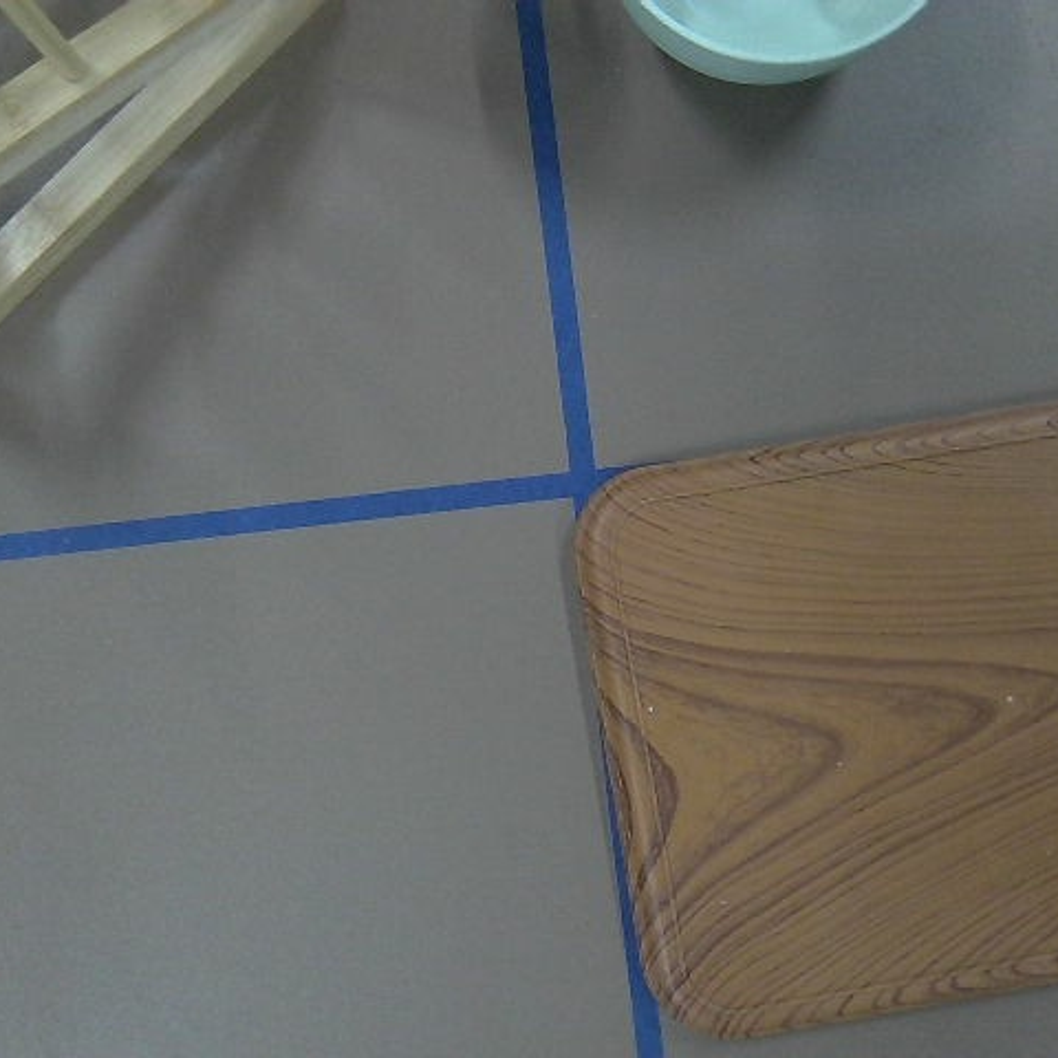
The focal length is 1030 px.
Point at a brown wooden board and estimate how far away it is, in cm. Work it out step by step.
Position in the image: (911, 662)
Edge pixels: (892, 431), (985, 992)
Size in the image = sqrt((985 - 892)^2 + (992 - 431)^2) = 569 px
Physical size ≈ 21.4 cm
Distance = focal length * physical size / size in the image = 1030 * 21.4 / 569 = 38.7 cm
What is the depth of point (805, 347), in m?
0.408
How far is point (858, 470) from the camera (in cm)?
39.3
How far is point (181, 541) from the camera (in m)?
0.403
